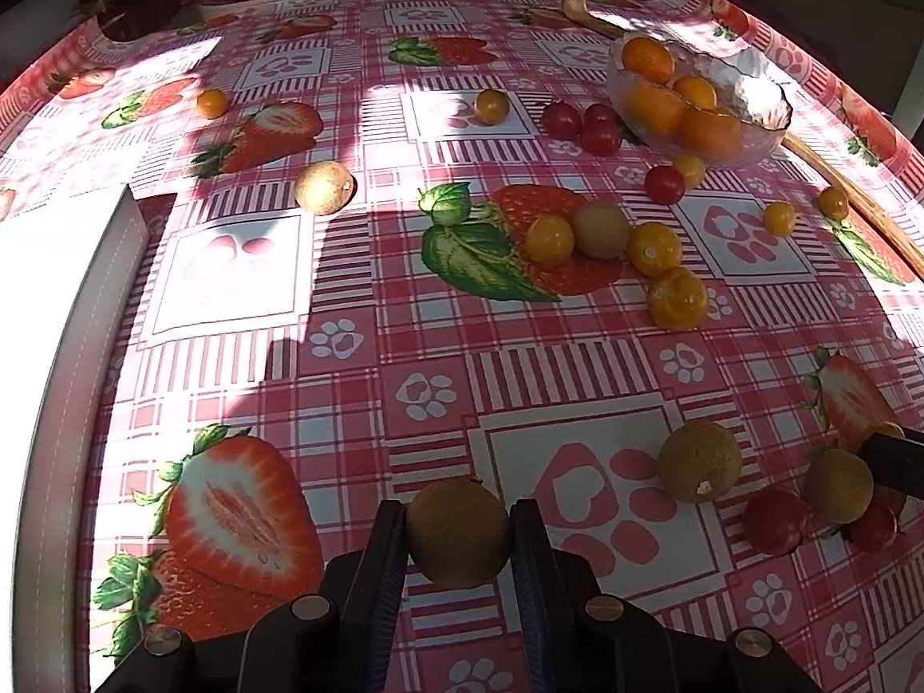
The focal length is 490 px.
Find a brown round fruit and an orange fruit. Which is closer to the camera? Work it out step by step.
Brown round fruit: at (456, 521), depth ≈ 10.8 cm
Orange fruit: at (651, 247), depth ≈ 18.3 cm
Comparison: 10.8 < 18.3
Closer: brown round fruit
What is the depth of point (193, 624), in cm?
11.8
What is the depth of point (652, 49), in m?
0.24
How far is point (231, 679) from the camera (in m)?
0.07
